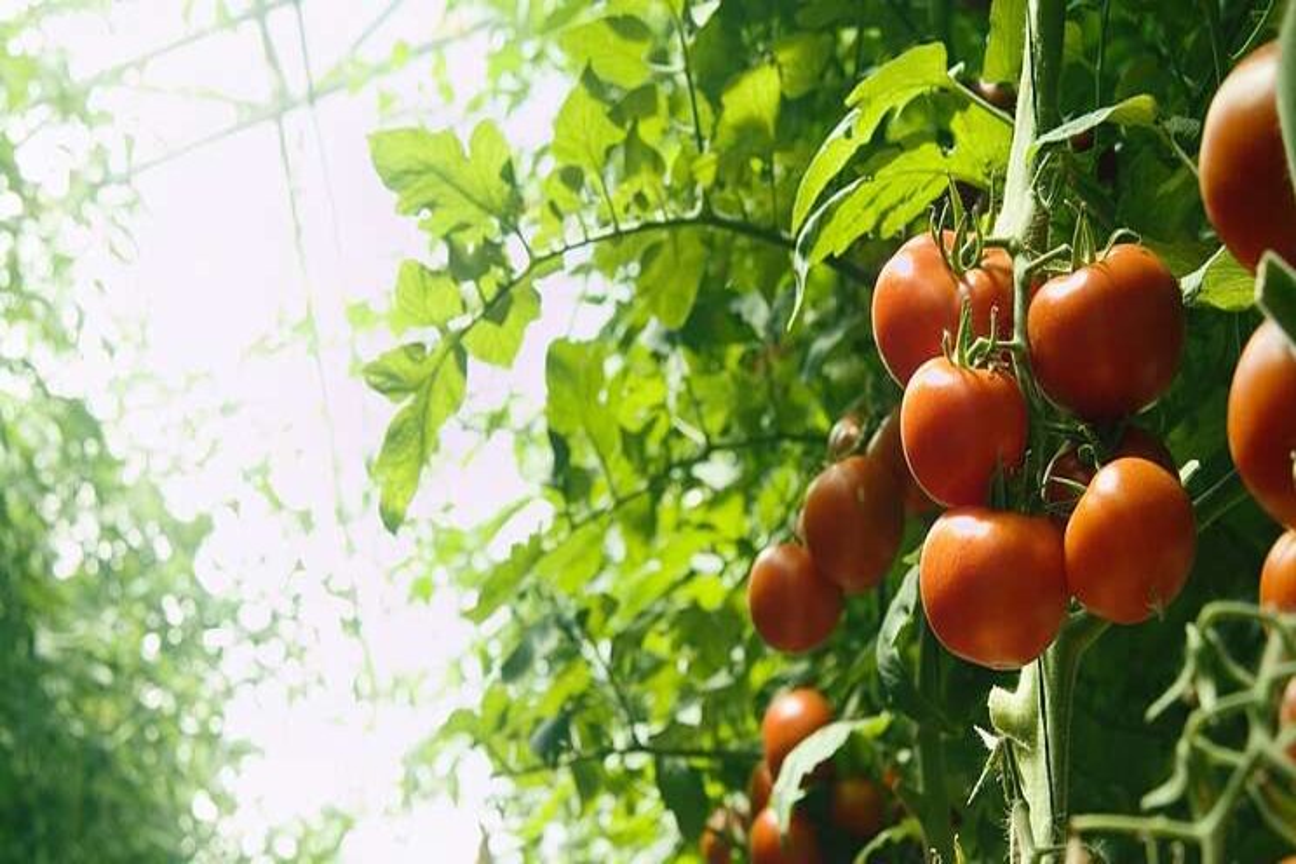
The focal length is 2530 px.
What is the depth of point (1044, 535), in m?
0.932
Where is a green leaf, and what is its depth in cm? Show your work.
Pixel: (870, 117)
Edges: (793, 230), (938, 42)
Span in the image = √((938 − 793)² + (230 − 42)²) = 237 px
True span ≈ 10.3 cm
Depth = focal length × true span ÷ span in the image = 2530 × 10.3 ÷ 237 = 110.0 cm
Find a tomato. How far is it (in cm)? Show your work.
Pixel: (1108, 335)
Edges: (1063, 406), (1155, 256)
Span in the image = √((1155 − 1063)² + (406 − 256)²) = 176 px
True span ≈ 6.5 cm
Depth = focal length × true span ÷ span in the image = 2530 × 6.5 ÷ 176 = 93.4 cm
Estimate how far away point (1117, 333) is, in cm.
92.4
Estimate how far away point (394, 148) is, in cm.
134.7
